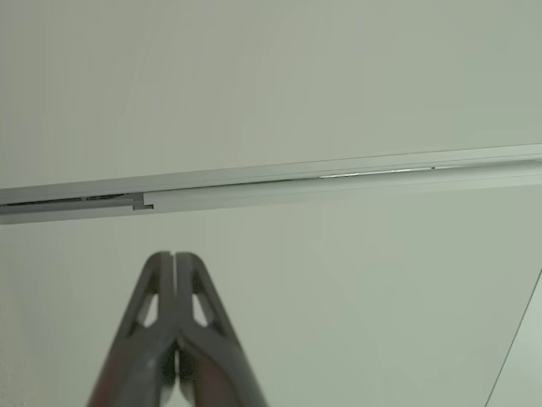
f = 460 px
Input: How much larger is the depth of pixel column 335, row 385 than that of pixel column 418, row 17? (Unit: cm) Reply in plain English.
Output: About 33.6 cm further away.
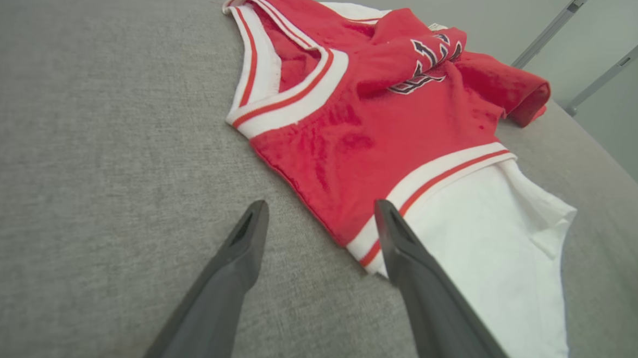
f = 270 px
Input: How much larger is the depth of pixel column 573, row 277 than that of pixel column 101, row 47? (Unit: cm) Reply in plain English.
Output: About 2.8 cm further away.
